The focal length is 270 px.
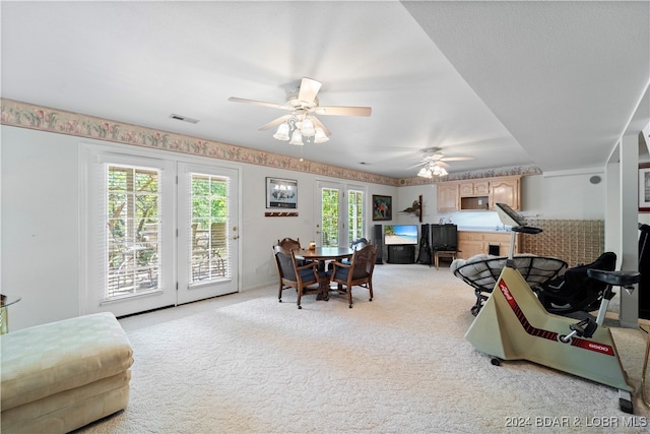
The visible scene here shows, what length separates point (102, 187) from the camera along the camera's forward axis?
123 inches

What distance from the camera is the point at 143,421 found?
164 cm

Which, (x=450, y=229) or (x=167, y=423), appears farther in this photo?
(x=450, y=229)

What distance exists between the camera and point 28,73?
2125 mm

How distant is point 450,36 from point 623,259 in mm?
3380

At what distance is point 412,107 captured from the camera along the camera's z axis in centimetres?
275

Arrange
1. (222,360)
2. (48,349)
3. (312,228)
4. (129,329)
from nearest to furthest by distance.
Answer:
(48,349)
(222,360)
(129,329)
(312,228)

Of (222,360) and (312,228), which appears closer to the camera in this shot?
(222,360)

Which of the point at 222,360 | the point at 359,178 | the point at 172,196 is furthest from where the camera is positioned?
the point at 359,178

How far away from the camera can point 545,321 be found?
2.12 meters

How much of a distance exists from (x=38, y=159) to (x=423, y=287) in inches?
211

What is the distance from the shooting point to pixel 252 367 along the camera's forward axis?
2.20 meters

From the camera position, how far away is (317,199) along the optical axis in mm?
5734

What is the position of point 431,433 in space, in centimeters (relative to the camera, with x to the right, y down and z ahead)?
(60, 123, 152)

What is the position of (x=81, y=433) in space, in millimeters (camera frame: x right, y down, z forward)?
(-1412, 1256, 1552)

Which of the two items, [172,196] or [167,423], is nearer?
[167,423]

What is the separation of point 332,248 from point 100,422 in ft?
11.1

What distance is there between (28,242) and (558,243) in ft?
27.5

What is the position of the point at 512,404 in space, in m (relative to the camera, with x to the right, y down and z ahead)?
(1.23, 1.23, 1.76)

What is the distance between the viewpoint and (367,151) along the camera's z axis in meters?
4.73

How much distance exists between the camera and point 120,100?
8.57 feet

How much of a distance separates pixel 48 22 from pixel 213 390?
8.32 ft

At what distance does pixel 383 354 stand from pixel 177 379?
66.5 inches
